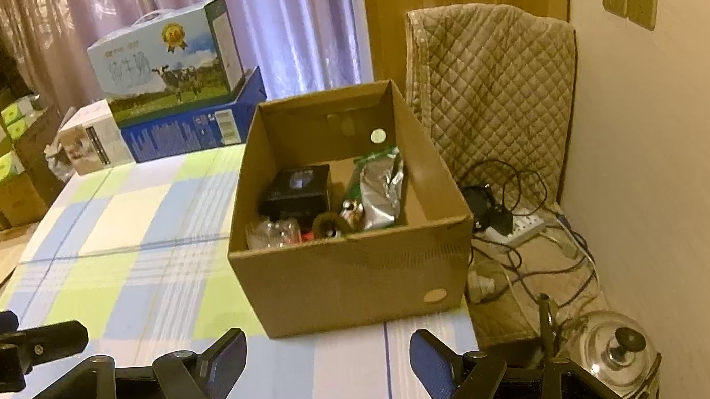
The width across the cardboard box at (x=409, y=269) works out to 22.0 centimeters.
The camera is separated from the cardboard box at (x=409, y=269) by 33.5 centimeters.
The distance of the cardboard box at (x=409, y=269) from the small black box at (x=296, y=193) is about 18.1 centimeters.
